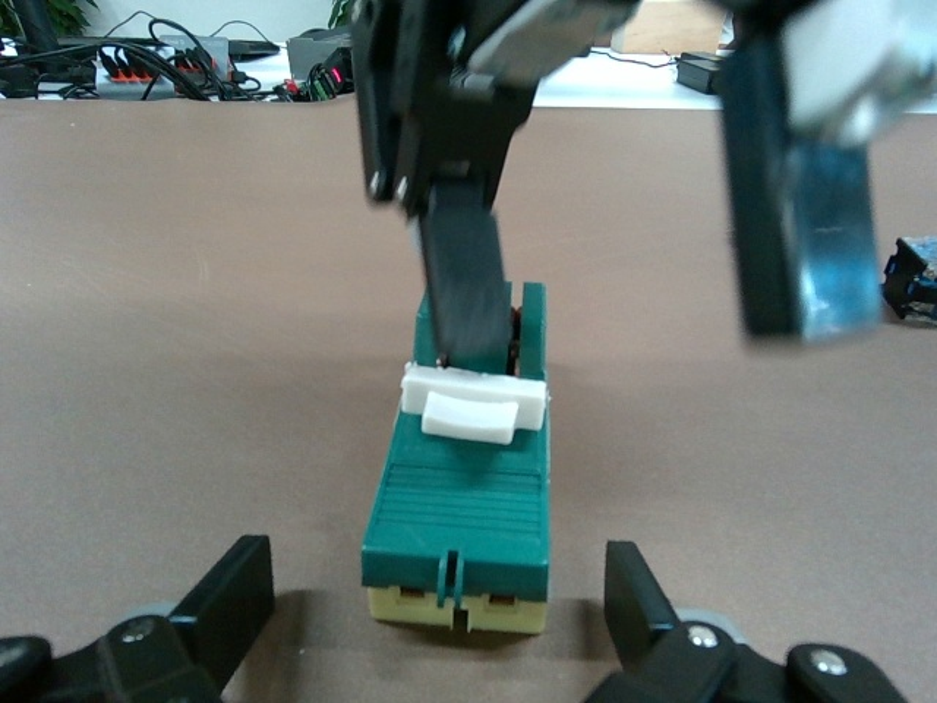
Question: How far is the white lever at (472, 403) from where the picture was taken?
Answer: 6 in

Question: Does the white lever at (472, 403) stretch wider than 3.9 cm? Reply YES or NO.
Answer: NO

